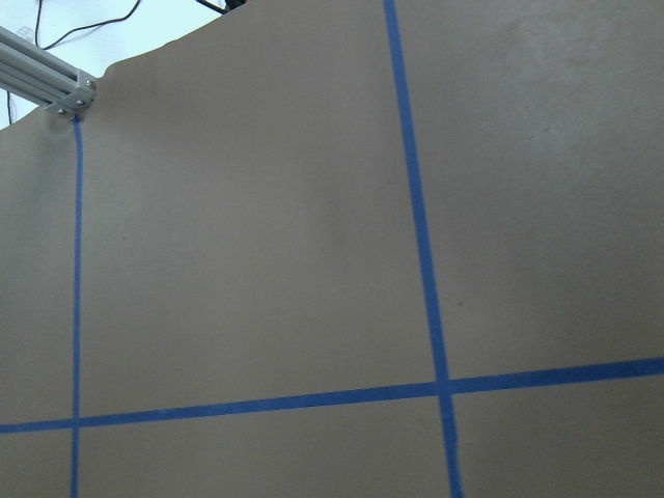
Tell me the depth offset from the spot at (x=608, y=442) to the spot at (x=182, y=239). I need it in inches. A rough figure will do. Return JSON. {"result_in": 7}
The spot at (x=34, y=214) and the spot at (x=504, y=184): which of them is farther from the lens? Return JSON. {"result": "spot at (x=34, y=214)"}
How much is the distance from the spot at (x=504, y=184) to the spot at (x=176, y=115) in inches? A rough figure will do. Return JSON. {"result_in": 14}
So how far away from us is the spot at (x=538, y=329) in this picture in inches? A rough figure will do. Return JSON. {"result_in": 13}
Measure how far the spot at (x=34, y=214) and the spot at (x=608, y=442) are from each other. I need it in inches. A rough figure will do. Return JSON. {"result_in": 25}
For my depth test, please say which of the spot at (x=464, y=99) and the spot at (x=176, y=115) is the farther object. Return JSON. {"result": "spot at (x=176, y=115)"}
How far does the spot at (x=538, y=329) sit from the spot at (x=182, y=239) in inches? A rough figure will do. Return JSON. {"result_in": 13}
